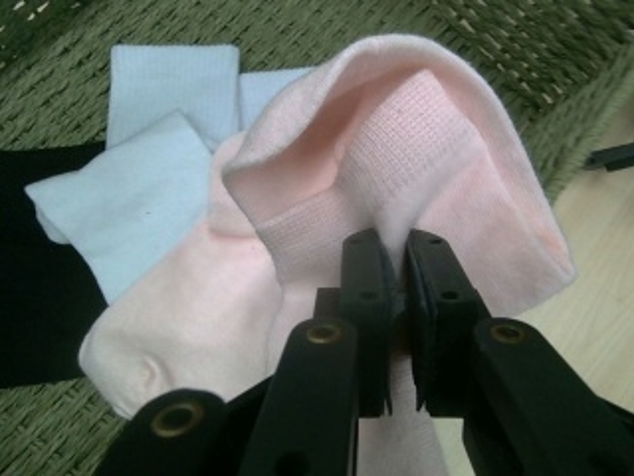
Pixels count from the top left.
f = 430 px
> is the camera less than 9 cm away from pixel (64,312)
nope
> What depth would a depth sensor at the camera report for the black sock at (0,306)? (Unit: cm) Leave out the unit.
21.3
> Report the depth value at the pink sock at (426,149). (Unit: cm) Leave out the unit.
11.2
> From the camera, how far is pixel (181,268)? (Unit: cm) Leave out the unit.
21.6
